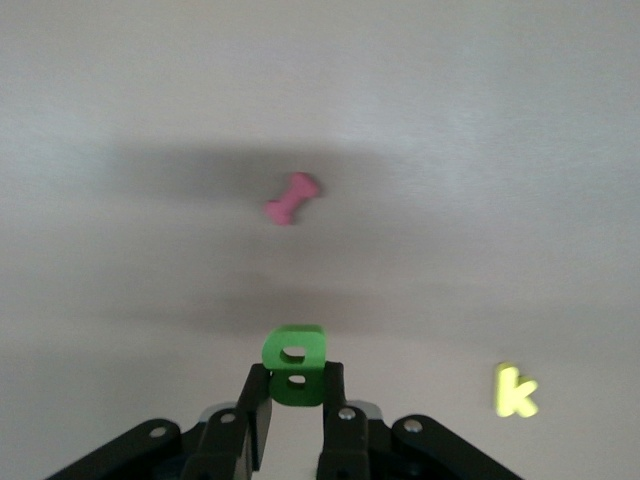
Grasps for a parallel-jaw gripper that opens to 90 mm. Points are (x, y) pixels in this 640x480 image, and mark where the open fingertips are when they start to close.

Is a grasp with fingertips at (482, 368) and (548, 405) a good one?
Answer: No

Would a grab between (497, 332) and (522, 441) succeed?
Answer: Yes

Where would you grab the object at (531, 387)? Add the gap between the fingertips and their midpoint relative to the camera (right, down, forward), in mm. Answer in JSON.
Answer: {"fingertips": [[478, 389], [548, 384]], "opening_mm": 43, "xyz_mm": [122, 93, 244]}

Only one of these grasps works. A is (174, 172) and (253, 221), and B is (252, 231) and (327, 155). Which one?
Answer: B

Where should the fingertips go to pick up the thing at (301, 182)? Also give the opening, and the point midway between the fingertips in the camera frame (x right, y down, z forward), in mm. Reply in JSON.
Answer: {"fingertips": [[272, 253], [312, 140]], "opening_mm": 72, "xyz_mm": [-18, -26, 231]}

